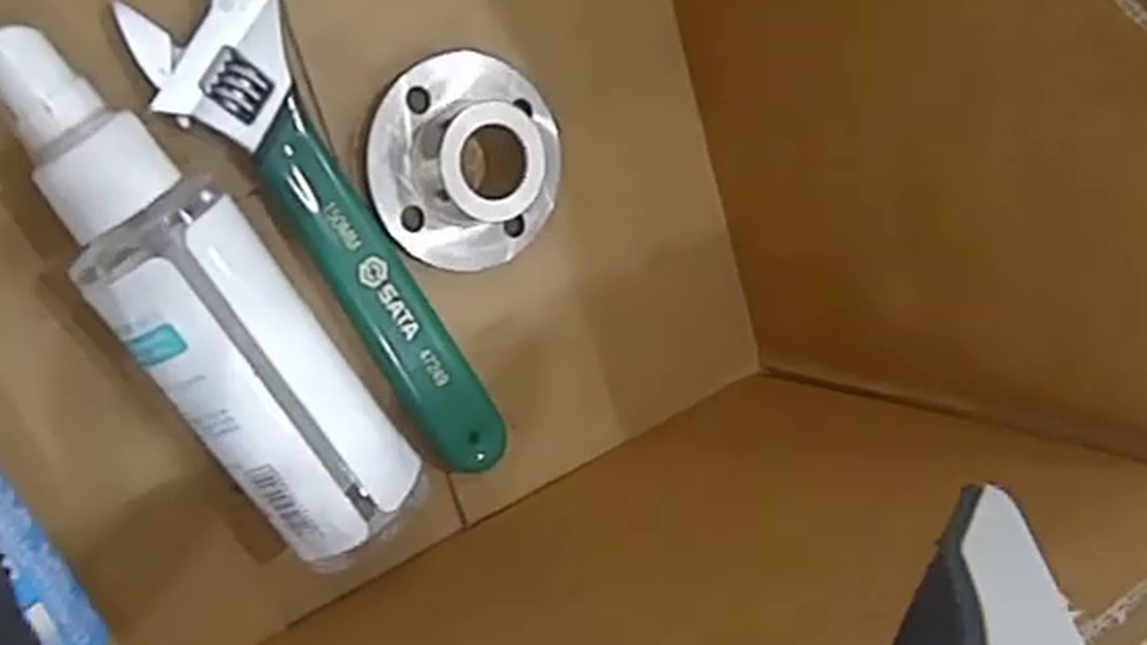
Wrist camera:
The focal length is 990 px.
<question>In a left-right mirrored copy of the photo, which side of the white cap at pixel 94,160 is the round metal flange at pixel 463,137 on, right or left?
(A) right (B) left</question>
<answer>B</answer>
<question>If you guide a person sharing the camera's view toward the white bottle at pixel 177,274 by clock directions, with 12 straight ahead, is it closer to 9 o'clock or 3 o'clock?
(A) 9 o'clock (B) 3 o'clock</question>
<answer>A</answer>
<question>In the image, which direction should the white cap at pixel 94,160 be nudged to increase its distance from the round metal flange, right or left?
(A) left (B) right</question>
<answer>A</answer>
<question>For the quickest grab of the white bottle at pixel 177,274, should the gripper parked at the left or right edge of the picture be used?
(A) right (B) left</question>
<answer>B</answer>
